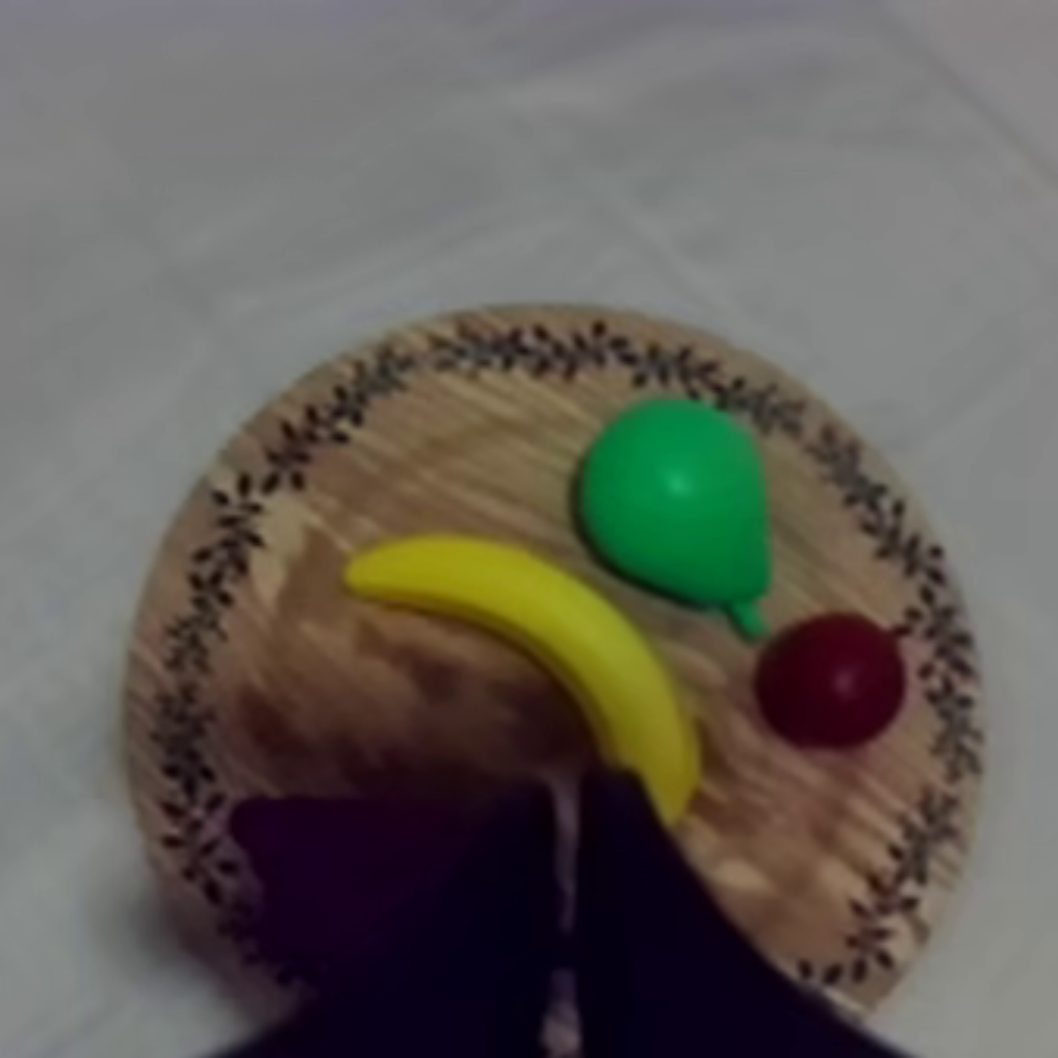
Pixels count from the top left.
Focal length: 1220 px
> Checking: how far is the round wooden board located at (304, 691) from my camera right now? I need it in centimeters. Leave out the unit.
40.9
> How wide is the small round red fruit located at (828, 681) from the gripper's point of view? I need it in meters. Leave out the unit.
0.051
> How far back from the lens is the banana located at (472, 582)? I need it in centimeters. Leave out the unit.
40.4
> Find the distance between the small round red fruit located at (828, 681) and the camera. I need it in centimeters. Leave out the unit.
40.0
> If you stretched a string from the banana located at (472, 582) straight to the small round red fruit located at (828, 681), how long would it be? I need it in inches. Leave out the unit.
4.8
